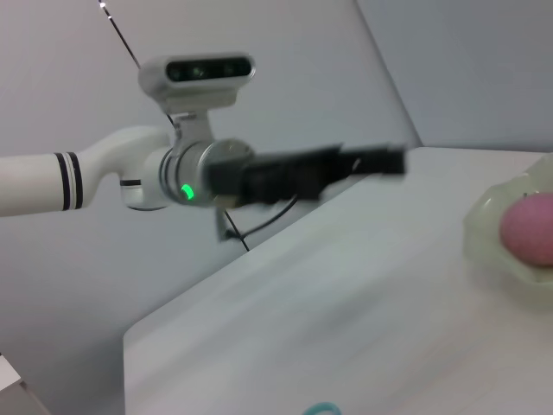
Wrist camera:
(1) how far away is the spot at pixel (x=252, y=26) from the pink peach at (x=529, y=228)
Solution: 55.0 centimeters
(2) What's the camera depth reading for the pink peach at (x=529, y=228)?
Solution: 43.8 centimeters
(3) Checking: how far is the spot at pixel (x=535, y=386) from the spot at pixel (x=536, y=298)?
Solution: 9.7 centimeters
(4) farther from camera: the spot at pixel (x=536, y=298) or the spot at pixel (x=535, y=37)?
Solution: the spot at pixel (x=535, y=37)
